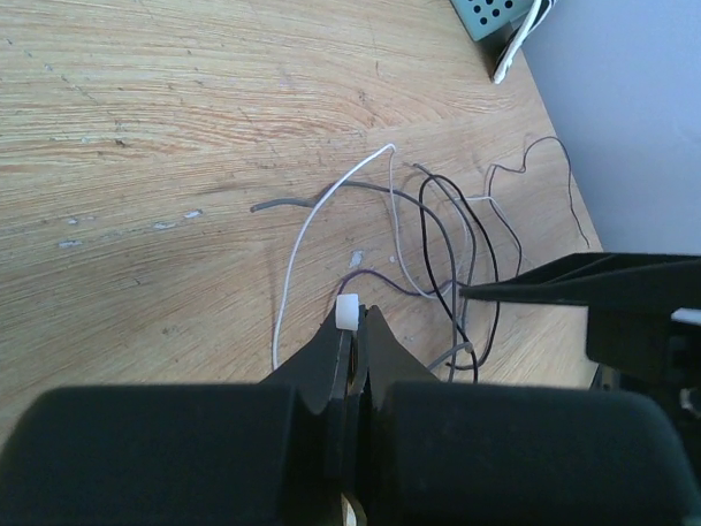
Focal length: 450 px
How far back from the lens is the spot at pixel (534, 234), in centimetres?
about 49.5cm
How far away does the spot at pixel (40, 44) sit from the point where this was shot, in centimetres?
about 17.8cm
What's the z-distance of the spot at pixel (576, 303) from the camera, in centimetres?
about 20.3cm
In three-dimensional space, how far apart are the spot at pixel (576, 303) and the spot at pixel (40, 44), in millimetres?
about 250mm
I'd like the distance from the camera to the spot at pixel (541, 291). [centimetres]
about 20.9cm
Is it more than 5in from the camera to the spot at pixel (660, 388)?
yes
